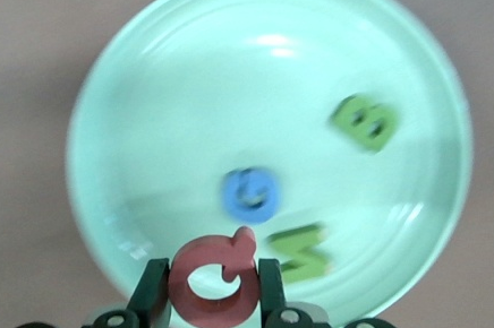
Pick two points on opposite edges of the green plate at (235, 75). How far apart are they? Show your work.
Physical size ≈ 19.4 cm
Edges: (74, 109), (470, 169)
Size in pixels = √((470 - 74)² + (169 - 109)²) = 401 px
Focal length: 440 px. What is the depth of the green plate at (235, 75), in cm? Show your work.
Depth = focal length · physical size / size in pixels = 440 · 19.4 / 401 = 21.3 cm
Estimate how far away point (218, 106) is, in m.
0.232
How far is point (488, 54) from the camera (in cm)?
23.1
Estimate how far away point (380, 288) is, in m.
0.237
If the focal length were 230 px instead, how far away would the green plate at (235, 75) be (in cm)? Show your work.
Depth = focal length · physical size / size in pixels = 230 · 19.4 / 401 = 11.1 cm
